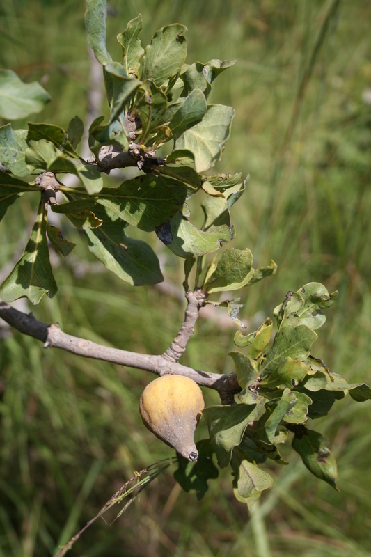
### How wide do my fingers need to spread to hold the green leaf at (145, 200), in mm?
25 millimeters.

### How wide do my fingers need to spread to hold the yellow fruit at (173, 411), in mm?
29 millimeters.

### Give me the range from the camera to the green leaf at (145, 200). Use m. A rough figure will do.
0.30 meters.

